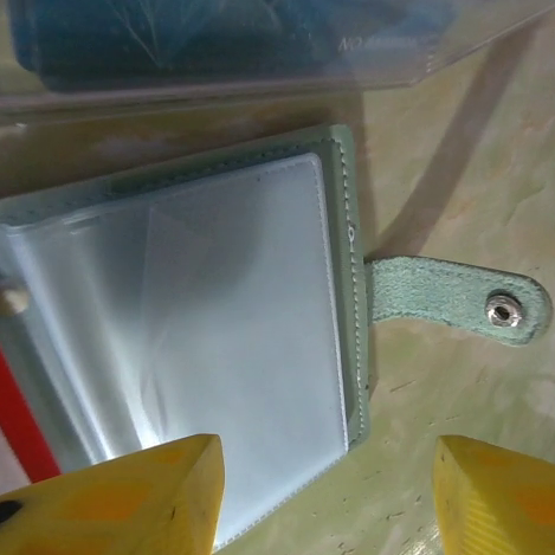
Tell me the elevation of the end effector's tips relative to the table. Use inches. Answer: 1.4 inches
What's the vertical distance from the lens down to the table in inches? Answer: 3.7 inches
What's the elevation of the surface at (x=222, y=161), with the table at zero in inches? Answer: 0.0 inches
